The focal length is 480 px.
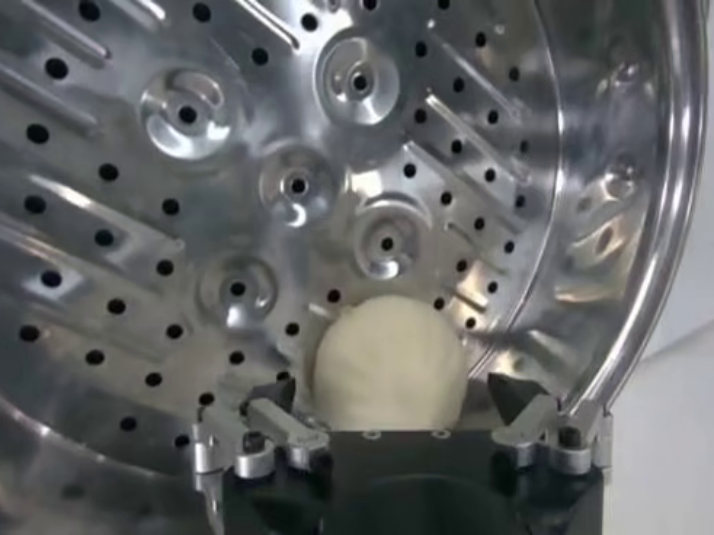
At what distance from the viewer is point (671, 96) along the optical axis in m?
0.192

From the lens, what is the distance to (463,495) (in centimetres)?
12.9

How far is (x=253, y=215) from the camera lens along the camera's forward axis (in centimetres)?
20.5

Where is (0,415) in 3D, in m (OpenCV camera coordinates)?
(-0.131, 0.054, 0.181)

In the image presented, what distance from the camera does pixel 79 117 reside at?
17.4 centimetres

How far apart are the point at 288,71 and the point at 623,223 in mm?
166

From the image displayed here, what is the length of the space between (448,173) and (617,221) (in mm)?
83

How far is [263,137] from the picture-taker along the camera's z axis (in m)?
0.199

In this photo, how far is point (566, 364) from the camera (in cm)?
24.4

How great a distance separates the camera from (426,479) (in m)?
0.134

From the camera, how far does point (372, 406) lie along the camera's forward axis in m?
0.228

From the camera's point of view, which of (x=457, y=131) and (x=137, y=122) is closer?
(x=137, y=122)

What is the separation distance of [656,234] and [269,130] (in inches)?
6.84

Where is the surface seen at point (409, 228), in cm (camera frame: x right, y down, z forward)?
(2.6, -1.9, 23.3)

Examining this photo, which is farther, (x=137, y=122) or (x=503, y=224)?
(x=503, y=224)

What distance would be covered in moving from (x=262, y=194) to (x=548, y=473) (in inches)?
5.86

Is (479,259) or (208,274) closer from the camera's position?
(208,274)

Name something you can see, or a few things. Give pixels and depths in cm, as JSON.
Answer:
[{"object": "small cream-white round bun", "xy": [384, 364], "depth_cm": 23.1}]
